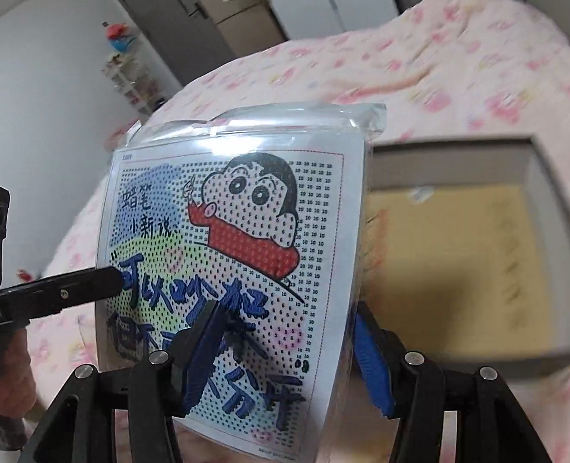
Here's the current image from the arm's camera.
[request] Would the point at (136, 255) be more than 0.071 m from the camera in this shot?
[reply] Yes.
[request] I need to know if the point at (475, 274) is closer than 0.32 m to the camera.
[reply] Yes.
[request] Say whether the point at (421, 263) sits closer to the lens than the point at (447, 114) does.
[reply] Yes.
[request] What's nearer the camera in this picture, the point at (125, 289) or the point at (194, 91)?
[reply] Comparing the point at (125, 289) with the point at (194, 91), the nearer to the camera is the point at (125, 289).
